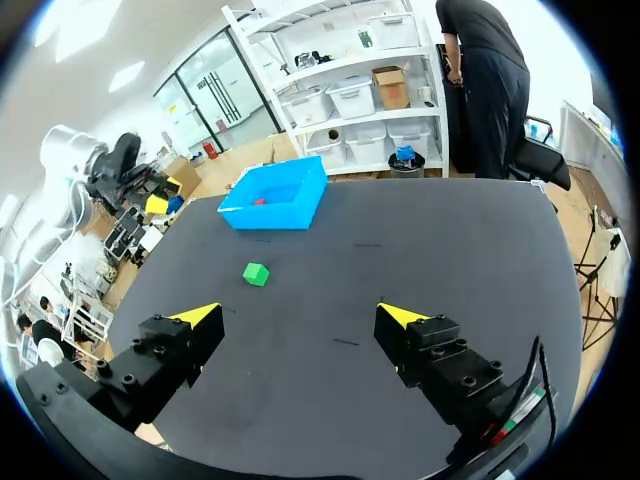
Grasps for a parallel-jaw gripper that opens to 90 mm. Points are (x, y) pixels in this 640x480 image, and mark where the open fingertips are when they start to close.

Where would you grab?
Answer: [[242, 292], [273, 259]]

